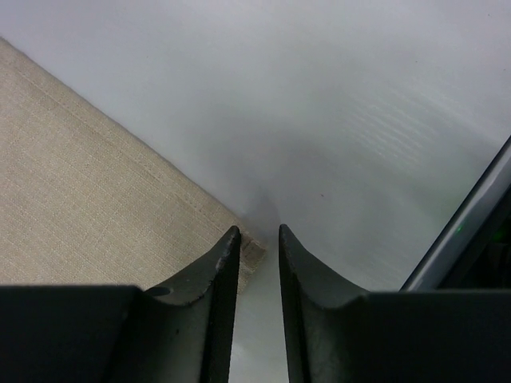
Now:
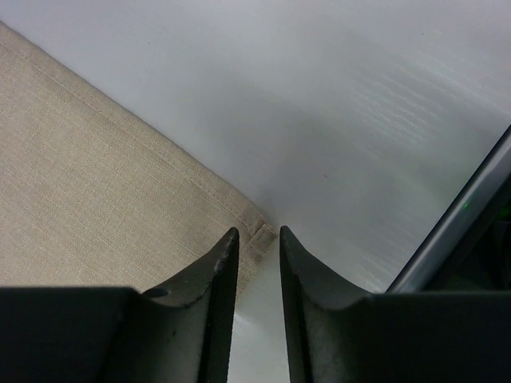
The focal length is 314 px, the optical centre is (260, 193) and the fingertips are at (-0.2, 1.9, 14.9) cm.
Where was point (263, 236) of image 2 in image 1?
[251, 252]
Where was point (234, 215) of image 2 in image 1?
[221, 231]
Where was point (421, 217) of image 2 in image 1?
[417, 239]
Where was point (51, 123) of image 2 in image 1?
[32, 131]
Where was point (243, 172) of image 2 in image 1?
[232, 188]
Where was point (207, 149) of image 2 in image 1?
[196, 165]
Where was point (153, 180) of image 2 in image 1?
[137, 194]
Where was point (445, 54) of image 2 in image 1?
[438, 82]
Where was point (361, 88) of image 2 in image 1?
[357, 111]
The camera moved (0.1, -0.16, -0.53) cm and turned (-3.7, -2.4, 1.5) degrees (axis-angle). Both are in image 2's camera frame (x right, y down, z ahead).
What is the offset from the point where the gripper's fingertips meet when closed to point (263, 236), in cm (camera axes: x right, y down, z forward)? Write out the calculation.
Match in image 1: (251, 252)
Lens distortion: small
Without the rotation = (251, 252) rotated by (3.7, 2.4, -1.5) degrees = (265, 231)
Disparity in y = 231 - 236 = -5 px, too small to triangulate
Depth: about 15.9 cm
Right of the camera = (x - centre x) * depth / focal length = (263 - 260) * 15.9 / 314 = 0.2 cm
Down from the camera = (y - centre y) * depth / focal length = (236 - 193) * 15.9 / 314 = 2.2 cm
Offset = (right, down, depth) - fingertips = (0.2, 2.2, 15.9) - (-0.2, 1.9, 14.9) = (0.4, 0.3, 1.0) cm
If I closed now, would that point be between the fingertips? yes
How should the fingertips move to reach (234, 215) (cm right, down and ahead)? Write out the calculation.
Match in image 1: (221, 231)
Lens distortion: small
Without the rotation = (221, 231) rotated by (3.7, 2.4, -1.5) degrees = (235, 211)
Disparity in y = 211 - 215 = -4 px, too small to triangulate
Depth: about 16.1 cm
Right of the camera = (x - centre x) * depth / focal length = (234 - 260) * 16.1 / 314 = -1.3 cm
Down from the camera = (y - centre y) * depth / focal length = (215 - 193) * 16.1 / 314 = 1.1 cm
Offset = (right, down, depth) - fingertips = (-1.3, 1.1, 16.1) - (-0.2, 1.9, 14.9) = (-1.1, -0.8, 1.2) cm
If I closed now, would that point be between the fingertips? maybe
